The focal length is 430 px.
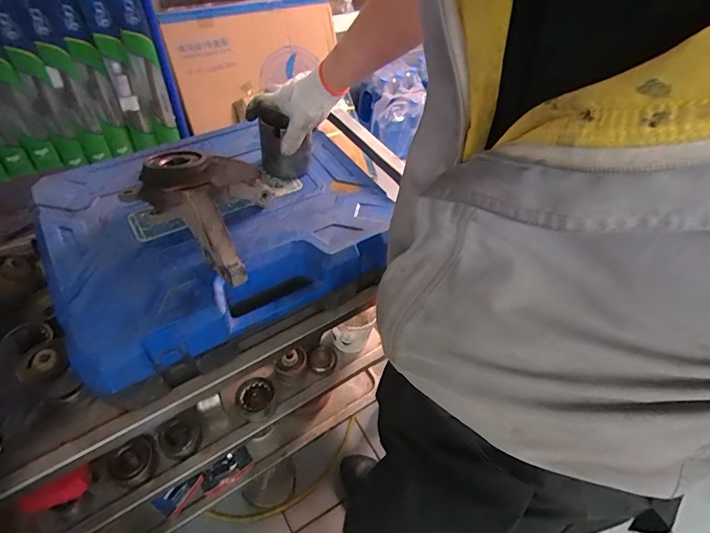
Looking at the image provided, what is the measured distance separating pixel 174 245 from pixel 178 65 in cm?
134.9

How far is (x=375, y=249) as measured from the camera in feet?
2.245

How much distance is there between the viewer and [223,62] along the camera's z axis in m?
1.811

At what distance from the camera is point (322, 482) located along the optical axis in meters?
1.233

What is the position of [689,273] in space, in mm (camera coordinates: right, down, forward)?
(128, 3, 164)

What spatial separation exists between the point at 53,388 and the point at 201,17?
5.444ft

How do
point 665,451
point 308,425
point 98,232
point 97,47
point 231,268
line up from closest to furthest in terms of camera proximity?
point 665,451
point 231,268
point 98,232
point 308,425
point 97,47

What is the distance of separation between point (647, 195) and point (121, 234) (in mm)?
678

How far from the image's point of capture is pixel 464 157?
244 mm

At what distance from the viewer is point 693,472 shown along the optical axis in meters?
0.302

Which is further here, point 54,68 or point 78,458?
point 54,68

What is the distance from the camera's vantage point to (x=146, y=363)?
1.791 ft

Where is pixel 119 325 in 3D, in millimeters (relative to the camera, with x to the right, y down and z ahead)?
(-295, 75, 533)

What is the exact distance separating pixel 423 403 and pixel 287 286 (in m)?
0.279

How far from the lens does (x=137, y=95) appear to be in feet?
4.790

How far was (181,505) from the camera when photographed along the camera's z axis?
102.7 cm

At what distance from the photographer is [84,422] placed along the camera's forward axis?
0.608m

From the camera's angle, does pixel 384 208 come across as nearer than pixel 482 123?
No

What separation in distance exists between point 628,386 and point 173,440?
85.1 centimetres

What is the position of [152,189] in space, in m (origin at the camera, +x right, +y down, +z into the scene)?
(-0.266, -0.101, 0.559)

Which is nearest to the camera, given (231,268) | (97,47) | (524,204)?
(524,204)

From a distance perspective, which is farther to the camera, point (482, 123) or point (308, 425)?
point (308, 425)

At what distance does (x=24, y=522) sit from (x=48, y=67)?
4.182 feet
